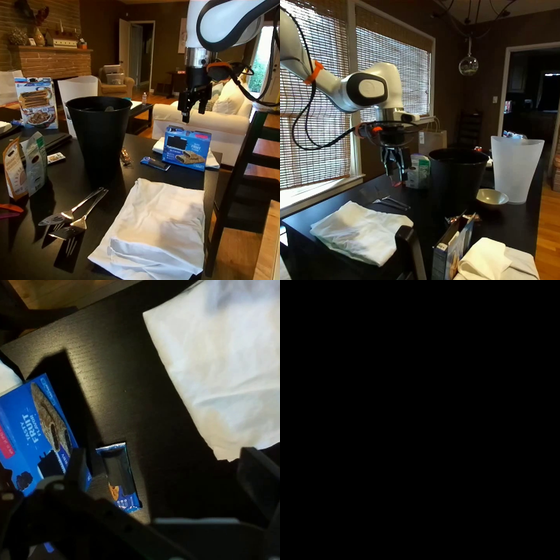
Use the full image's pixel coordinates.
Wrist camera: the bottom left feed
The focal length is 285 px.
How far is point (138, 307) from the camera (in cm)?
39.3
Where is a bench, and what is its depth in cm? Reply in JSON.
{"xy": [127, 386], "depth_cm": 43.9}
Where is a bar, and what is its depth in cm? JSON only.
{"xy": [119, 476], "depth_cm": 50.2}
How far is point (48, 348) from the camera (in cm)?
43.4
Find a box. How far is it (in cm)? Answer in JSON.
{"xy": [27, 428], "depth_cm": 35.4}
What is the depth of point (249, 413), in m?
0.40
